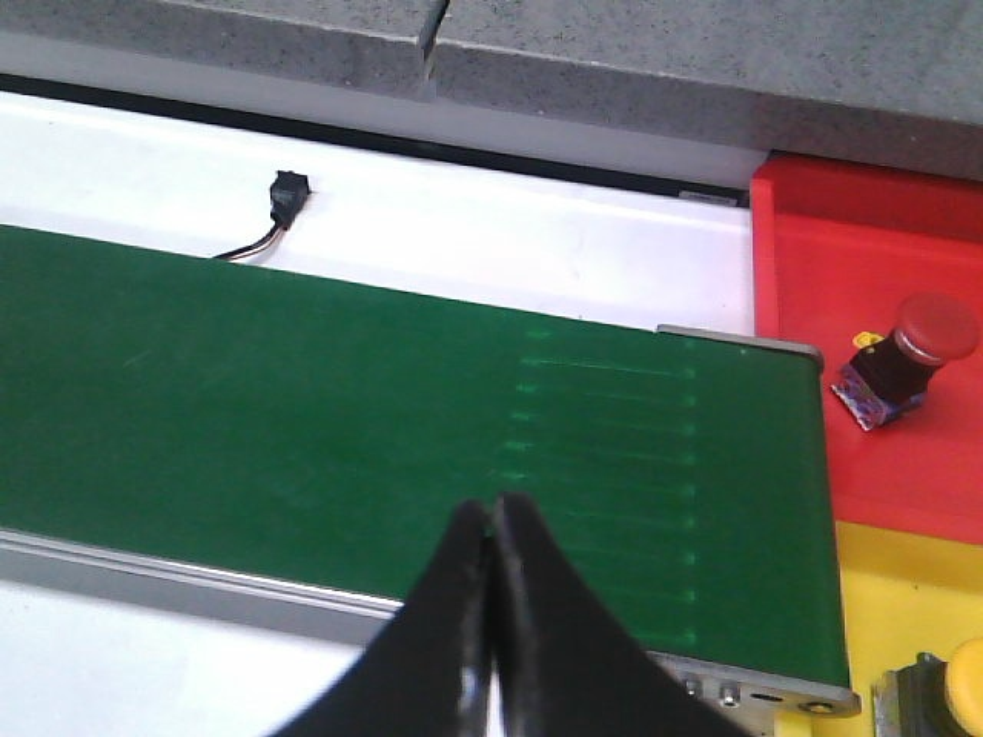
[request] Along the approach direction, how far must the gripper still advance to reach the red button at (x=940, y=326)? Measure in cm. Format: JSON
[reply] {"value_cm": 24.6}
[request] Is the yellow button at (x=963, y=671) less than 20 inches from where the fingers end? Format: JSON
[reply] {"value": true}
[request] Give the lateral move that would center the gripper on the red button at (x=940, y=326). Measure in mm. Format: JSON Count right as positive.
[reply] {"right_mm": 210}
